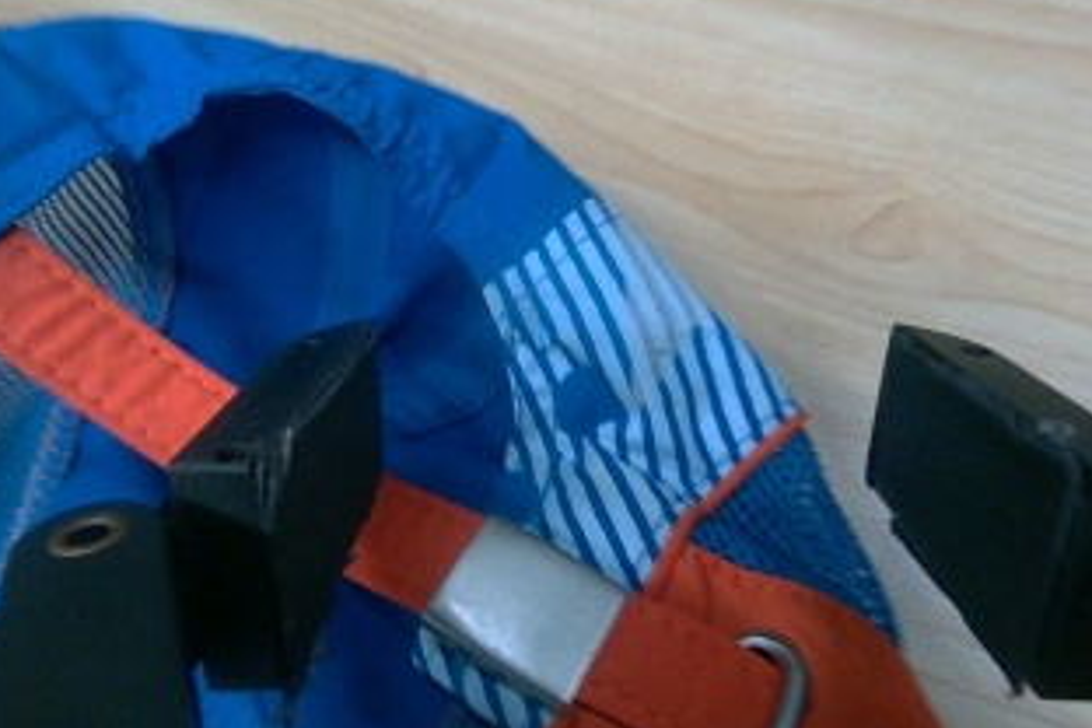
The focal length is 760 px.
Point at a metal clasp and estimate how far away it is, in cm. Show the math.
Pixel: (519, 607)
Opposite edges: (451, 570), (593, 653)
Size in pixels = sqrt((593 - 451)**2 + (653 - 570)**2) = 164 px
True size ~ 1.9 cm
Depth = focal length * true size / size in pixels = 760 * 1.9 / 164 = 8.8 cm
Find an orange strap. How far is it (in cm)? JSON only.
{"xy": [75, 348], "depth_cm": 9.5}
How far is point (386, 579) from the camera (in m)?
0.086
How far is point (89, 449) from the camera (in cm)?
11.4
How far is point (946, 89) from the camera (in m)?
0.157
